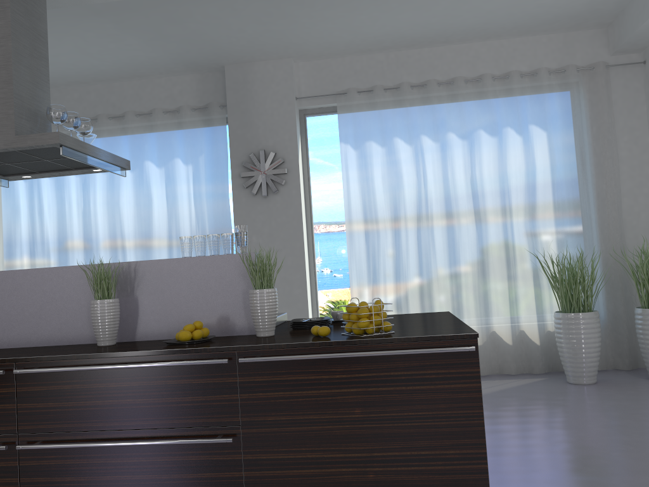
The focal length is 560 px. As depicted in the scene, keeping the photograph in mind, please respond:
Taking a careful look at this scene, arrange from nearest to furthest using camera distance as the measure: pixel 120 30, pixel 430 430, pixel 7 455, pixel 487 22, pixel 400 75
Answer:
1. pixel 430 430
2. pixel 7 455
3. pixel 120 30
4. pixel 487 22
5. pixel 400 75

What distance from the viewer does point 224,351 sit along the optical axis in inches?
102

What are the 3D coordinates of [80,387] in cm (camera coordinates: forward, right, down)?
(267, -116, 68)

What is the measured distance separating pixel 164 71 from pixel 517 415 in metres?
4.94

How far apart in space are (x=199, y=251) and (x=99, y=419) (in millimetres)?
994

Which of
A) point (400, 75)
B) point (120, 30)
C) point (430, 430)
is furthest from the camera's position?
point (400, 75)

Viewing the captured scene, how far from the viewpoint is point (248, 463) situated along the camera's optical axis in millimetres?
2558

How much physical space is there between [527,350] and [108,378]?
4.38m

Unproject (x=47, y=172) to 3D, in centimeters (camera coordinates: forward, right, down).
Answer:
(413, -203, -52)

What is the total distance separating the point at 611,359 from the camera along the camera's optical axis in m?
5.66

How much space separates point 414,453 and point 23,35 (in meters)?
3.34

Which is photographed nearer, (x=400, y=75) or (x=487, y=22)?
(x=487, y=22)

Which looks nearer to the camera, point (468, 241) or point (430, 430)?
point (430, 430)

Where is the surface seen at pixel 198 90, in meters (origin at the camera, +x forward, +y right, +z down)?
(6.33, -1.42, -1.72)

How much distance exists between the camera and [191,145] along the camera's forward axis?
6.21 metres

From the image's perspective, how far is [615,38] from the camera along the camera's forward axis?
567 centimetres

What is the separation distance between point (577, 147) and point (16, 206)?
619 centimetres

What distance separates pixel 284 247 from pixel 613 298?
339 centimetres

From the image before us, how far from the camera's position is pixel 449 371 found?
2470 millimetres

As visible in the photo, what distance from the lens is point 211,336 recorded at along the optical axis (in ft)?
9.60

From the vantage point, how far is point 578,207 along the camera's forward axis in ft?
18.7

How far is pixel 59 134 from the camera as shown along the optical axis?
3318 millimetres
